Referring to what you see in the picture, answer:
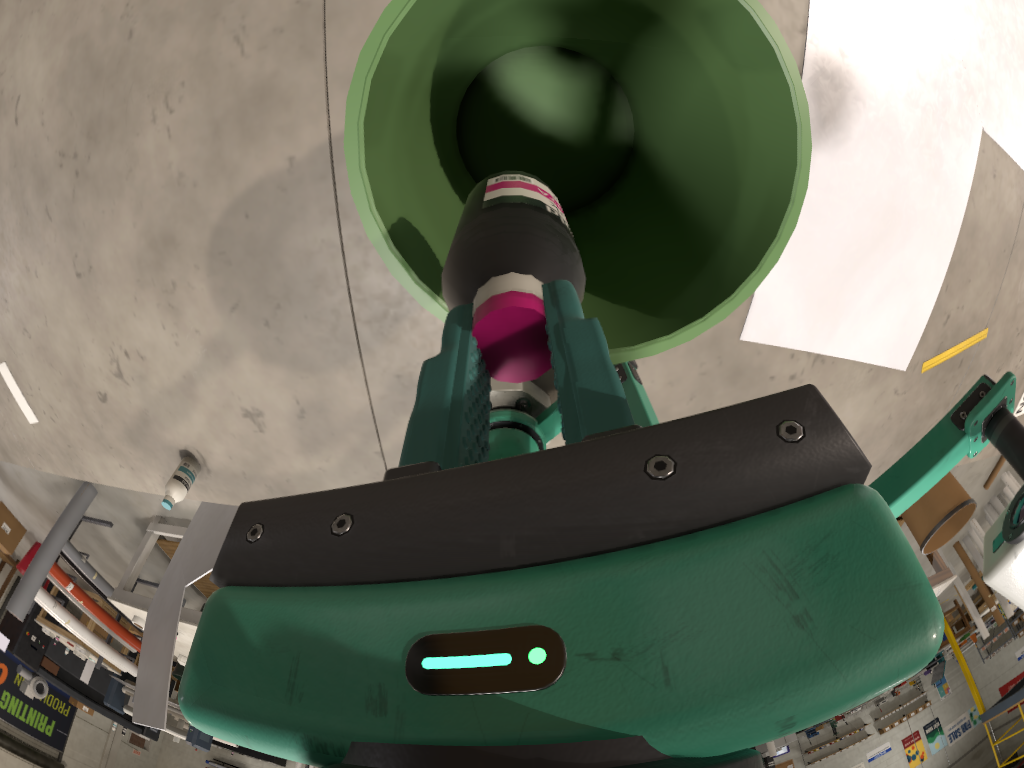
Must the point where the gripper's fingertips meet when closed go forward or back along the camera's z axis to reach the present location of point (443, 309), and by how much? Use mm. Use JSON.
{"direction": "forward", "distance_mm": 148}

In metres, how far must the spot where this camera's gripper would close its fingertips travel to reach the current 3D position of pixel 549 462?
0.092

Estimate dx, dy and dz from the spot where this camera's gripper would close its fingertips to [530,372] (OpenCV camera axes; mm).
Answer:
(5, 19, -11)

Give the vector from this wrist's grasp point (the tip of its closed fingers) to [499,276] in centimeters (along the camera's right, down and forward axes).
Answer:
(-0.5, -1.2, -0.9)

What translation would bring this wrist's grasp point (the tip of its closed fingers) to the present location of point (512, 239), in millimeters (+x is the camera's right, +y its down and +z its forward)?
(-1, -27, -4)

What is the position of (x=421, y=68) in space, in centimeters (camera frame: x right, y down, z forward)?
(-7.1, -24.9, 28.3)

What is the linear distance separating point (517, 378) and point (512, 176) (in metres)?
0.125

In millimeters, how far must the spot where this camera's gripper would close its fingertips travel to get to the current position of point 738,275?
231

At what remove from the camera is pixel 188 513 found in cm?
242.8

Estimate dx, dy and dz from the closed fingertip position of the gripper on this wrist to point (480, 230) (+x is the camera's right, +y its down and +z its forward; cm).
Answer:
(-1.2, -3.2, 0.0)

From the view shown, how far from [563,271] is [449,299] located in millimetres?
44

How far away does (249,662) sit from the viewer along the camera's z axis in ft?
0.156

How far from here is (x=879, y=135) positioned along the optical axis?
49.0 centimetres

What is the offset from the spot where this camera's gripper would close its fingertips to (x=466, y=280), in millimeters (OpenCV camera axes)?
(-17, -13, 0)

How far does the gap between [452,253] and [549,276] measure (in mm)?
38

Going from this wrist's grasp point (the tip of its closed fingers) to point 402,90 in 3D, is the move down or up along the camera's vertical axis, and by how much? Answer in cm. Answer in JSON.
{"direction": "up", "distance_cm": 19.5}

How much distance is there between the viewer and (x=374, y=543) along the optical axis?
6.2 cm

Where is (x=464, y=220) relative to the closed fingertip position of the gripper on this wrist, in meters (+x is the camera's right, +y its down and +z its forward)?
(-0.021, -0.046, 0.026)

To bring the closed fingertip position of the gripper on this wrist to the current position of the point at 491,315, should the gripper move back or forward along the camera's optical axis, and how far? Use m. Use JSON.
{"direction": "back", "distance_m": 0.024}

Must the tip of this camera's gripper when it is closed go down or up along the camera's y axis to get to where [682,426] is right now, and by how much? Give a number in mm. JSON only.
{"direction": "down", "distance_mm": 29}
